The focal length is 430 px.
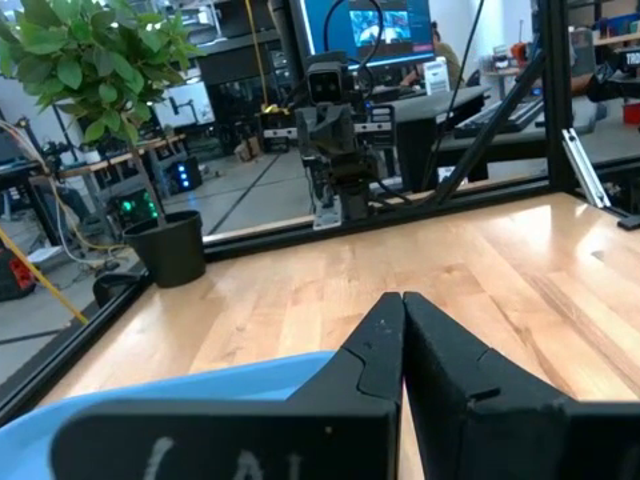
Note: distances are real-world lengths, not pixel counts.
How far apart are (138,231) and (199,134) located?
15.220ft

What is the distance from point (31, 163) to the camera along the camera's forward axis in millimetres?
4287

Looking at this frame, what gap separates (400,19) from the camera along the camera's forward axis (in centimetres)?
148.7

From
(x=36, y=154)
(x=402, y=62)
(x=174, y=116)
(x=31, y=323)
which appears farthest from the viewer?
(x=174, y=116)

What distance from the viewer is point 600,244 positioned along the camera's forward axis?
20.29 inches

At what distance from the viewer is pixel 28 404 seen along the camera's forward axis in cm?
47.6

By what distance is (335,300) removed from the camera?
0.550 m

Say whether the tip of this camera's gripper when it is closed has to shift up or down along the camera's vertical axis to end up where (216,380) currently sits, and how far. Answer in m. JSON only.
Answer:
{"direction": "down", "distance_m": 0.106}

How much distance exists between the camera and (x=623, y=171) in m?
0.728

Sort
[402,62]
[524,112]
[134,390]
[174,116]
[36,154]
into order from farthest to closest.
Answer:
[174,116]
[36,154]
[402,62]
[524,112]
[134,390]

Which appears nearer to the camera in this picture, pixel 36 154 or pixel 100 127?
pixel 100 127

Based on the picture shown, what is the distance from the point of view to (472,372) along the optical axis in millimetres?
63

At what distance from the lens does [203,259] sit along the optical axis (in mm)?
753

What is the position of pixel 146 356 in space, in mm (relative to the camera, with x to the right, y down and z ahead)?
(-204, 138, 529)

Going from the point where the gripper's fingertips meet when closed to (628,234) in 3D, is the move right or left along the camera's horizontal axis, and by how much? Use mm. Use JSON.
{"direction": "right", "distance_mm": 383}

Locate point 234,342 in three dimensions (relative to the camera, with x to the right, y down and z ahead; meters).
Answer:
(-0.099, 0.119, 0.512)

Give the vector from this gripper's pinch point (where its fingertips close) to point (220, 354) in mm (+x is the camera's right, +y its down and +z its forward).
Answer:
(-131, 107, 386)

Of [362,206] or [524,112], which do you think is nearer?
[362,206]

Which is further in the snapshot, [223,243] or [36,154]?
[36,154]

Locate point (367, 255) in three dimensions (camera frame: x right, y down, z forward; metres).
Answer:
(0.075, 0.024, 0.668)

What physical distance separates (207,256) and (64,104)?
12.76 inches

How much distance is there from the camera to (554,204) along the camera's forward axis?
0.687 m

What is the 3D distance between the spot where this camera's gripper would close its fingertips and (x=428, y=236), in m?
0.595

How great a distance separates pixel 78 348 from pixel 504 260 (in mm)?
552

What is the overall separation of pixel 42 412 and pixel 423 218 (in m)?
0.597

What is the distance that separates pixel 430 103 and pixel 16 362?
2630mm

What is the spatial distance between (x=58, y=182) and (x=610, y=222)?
184.47 inches
